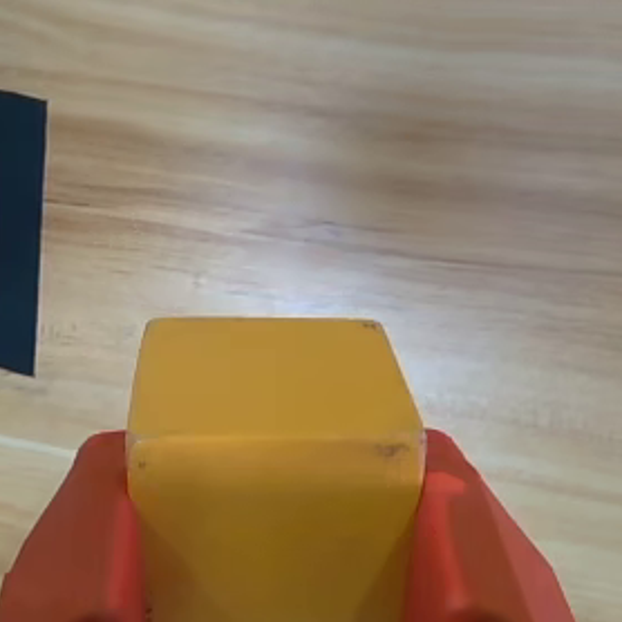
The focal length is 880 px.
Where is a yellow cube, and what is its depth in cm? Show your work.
Position in the image: (271, 432)
Edges: (130, 492), (417, 492)
Span in the image = 417 - 130 = 287 px
Actual span ≈ 4.0 cm
Distance = focal length · actual span / span in the image = 880 · 4.0 / 287 = 12.3 cm
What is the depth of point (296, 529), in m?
0.125
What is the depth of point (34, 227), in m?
0.319
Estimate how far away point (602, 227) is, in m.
0.282
